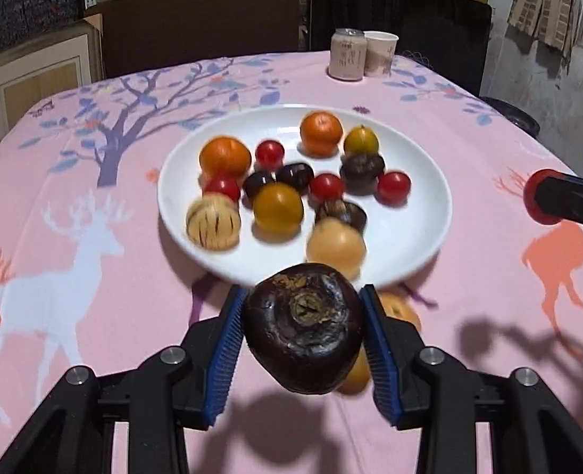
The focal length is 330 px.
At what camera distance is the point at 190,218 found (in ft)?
0.750

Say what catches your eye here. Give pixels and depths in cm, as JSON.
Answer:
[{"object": "paper cup", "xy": [380, 53], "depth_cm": 52.1}, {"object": "tomato", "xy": [530, 197], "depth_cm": 13.4}, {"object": "dark purple-brown fruit", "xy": [304, 333], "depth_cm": 10.2}, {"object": "white plate", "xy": [422, 229], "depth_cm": 26.1}, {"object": "can", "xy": [347, 55], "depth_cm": 50.4}, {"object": "pink tablecloth", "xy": [39, 288], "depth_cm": 21.1}]

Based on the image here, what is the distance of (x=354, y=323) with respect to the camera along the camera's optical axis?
10.7 centimetres

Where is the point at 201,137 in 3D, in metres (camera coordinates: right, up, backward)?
(-0.093, 0.101, -0.316)

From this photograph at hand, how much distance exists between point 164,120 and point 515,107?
5.570ft

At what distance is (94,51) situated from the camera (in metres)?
0.968

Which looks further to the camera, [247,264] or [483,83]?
[483,83]

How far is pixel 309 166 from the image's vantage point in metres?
0.285

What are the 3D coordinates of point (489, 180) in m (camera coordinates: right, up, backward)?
(0.241, 0.065, -0.341)

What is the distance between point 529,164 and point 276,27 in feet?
3.866

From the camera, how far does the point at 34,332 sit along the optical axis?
18.5 centimetres

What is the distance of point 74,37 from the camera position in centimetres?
90.5

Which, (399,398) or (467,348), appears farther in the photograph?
(467,348)

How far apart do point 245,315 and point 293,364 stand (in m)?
0.024

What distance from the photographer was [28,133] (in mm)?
390

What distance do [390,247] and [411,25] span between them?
55.77 inches

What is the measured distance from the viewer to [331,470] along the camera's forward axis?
149 mm

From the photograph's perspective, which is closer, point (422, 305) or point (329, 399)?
point (329, 399)
